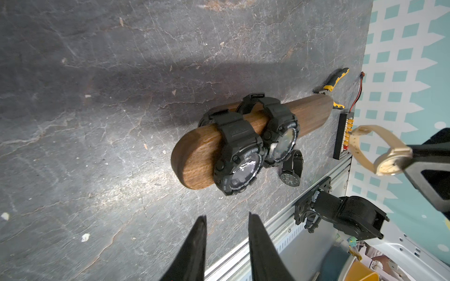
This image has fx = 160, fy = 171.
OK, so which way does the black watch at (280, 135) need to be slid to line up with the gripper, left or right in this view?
left
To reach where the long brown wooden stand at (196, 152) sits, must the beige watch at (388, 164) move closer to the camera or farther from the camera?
closer
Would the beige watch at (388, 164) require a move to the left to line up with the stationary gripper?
Yes.
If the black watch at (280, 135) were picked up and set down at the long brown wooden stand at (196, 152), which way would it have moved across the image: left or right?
left
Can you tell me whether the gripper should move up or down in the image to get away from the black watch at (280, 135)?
down
